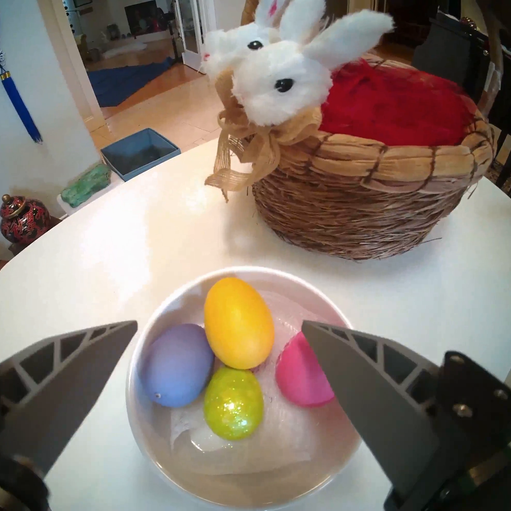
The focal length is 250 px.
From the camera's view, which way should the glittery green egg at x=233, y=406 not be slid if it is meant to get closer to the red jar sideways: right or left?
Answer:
right
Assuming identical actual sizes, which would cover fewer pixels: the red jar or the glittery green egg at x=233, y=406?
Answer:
the red jar
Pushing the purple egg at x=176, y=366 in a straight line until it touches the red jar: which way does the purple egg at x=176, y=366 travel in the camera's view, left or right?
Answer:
left
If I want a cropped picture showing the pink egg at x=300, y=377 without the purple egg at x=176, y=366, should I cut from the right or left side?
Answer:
left
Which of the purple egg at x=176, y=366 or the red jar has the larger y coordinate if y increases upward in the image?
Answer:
the red jar
